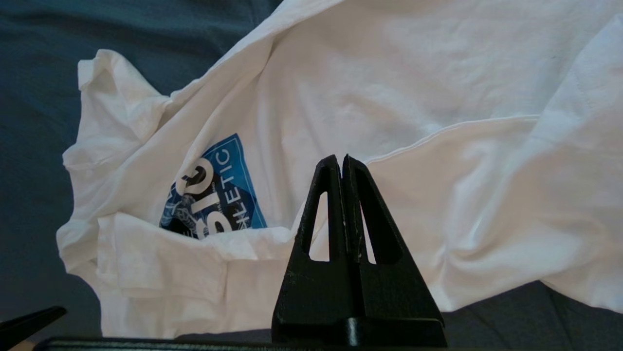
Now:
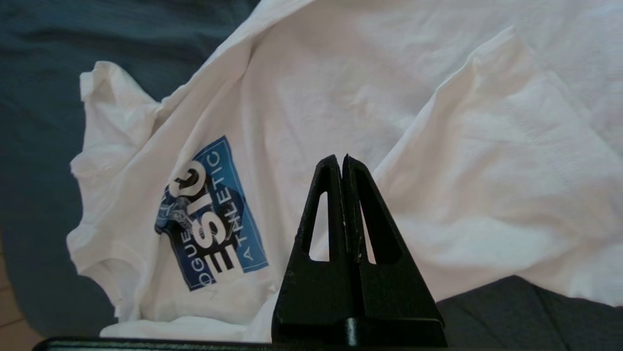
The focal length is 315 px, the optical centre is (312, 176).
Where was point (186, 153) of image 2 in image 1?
[195, 150]
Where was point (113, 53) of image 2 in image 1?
[116, 42]
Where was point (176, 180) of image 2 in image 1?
[183, 178]
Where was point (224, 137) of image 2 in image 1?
[235, 135]
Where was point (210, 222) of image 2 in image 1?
[216, 222]
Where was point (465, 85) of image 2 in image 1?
[494, 94]
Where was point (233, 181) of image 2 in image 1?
[243, 180]
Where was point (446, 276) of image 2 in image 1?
[468, 284]
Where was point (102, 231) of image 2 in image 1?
[96, 228]
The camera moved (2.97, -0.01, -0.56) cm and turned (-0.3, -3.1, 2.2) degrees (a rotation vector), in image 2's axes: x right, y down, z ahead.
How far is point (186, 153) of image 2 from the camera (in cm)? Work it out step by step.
In image 1: (195, 150)
Lens distortion: small
Corrected for the turn = (195, 150) rotated by (0.3, 3.1, -2.2) degrees = (213, 153)
Shift in x = 213 - 186 = 27 px
Pixels from centre = 213 - 312 = -99 px
Depth = (focal length × move right - pixels from centre × move ahead) / shift = (315 × 2.97 - (-99) × (-0.56)) / 27 = (935.55 - 55.44) / 27 = 880.11 / 27 = 32.6 cm
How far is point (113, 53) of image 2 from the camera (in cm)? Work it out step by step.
In image 1: (116, 42)
Lens distortion: small
Corrected for the turn = (116, 42) rotated by (0.3, 3.1, -2.2) degrees = (134, 51)
Shift in x = 134 - 113 = 21 px
Pixels from centre = 134 - 312 = -178 px
Depth = (focal length × move right - pixels from centre × move ahead) / shift = (315 × 2.97 - (-178) × (-0.56)) / 21 = (935.55 - 99.68) / 21 = 835.87 / 21 = 39.8 cm
